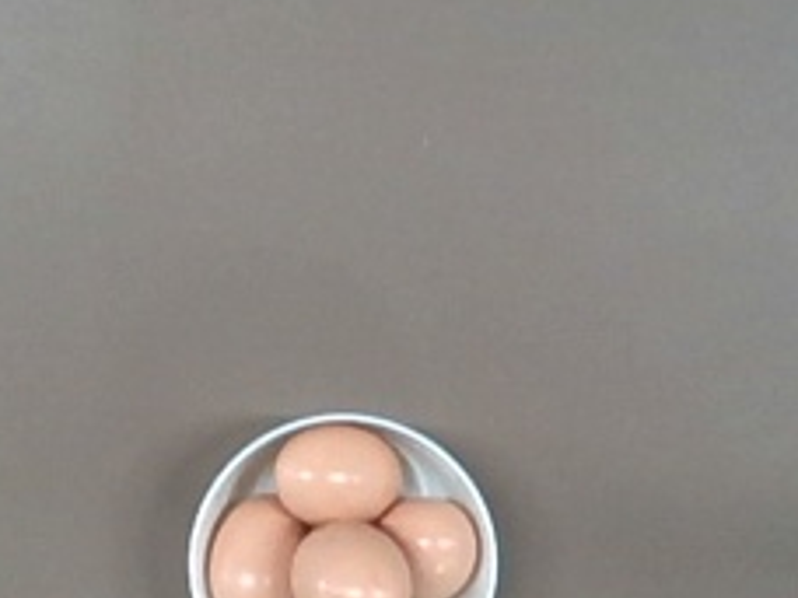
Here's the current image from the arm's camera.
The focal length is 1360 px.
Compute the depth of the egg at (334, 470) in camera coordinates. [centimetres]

Relative to the camera, the egg at (334, 470) sits at a depth of 52.2 cm.

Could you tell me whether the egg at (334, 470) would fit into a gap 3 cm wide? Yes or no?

no

